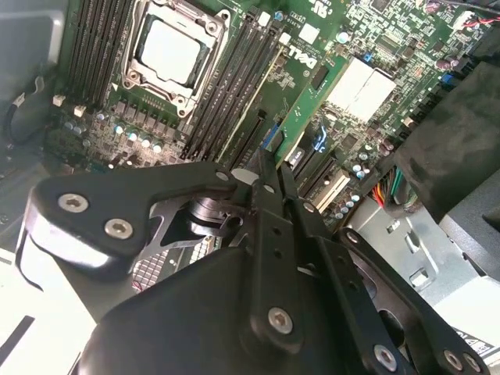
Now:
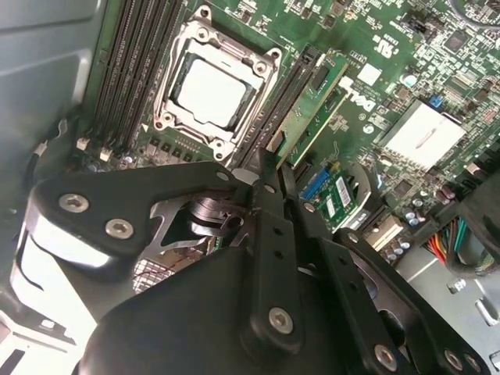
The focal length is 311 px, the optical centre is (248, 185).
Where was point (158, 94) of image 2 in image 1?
[125, 54]
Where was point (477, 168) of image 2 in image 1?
[411, 120]
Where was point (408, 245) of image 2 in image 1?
[358, 198]
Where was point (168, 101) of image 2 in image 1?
[133, 61]
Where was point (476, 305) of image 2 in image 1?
[405, 239]
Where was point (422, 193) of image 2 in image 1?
[367, 147]
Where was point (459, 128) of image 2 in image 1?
[392, 82]
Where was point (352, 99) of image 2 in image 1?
[296, 57]
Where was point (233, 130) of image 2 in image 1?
[192, 86]
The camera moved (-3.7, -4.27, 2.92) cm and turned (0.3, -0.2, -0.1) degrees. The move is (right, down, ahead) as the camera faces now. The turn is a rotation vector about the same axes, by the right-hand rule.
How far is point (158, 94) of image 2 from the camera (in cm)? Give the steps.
In image 1: (125, 54)
Lens distortion: small
With the camera's turn undone = (125, 54) rotated by (-0.3, 0.2, 0.1) degrees = (127, 56)
Parallax in y = 56 − 94 = -38 px
Pixels from centre = 56 − 185 = -129 px
Depth = (focal length × move down − pixels from centre × move ahead) / parallax = (311 × (-4.27) − (-129) × 2.92) / (-38) = (-1327.97 − (-376.68)) / (-38) = -951.29 / (-38) = 25.0 cm
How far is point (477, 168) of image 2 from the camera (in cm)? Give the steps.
In image 1: (411, 120)
Lens distortion: small
With the camera's turn undone = (411, 120) rotated by (-0.3, 0.2, 0.1) degrees = (412, 122)
Parallax in x = 412 − 477 = -65 px
Pixels from centre = 412 − 248 = 164 px
Depth = (focal length × move right − pixels from centre × move ahead) / parallax = (311 × (-3.7) − 164 × 2.92) / (-65) = (-1150.7 − 478.88) / (-65) = -1629.58 / (-65) = 25.1 cm
